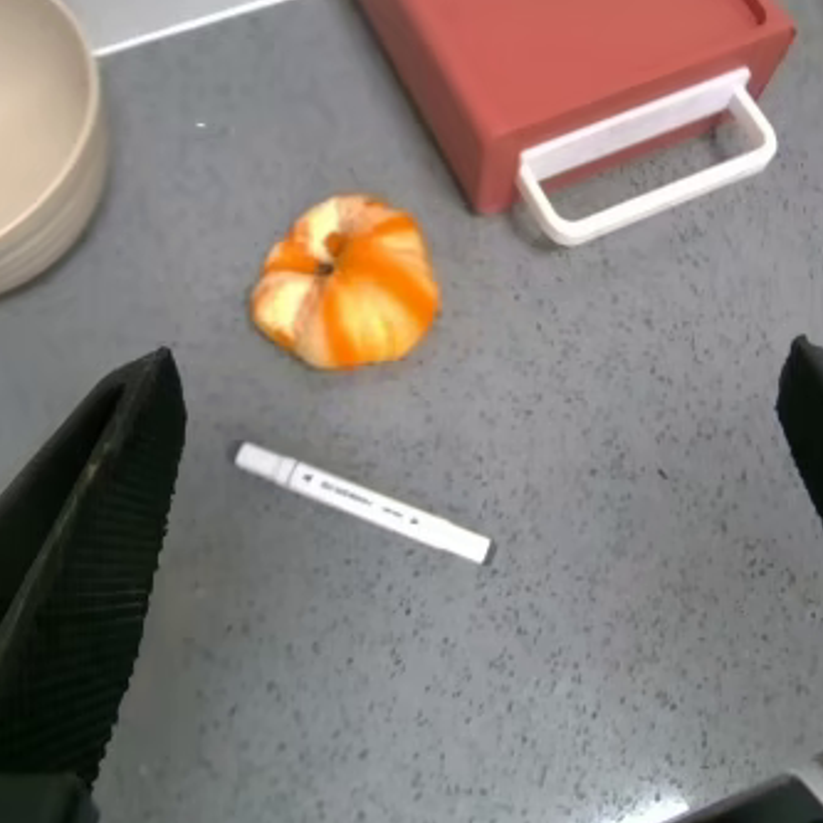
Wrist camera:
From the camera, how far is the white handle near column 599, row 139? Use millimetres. 459 millimetres.
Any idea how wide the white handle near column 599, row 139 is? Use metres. 0.060 metres wide.
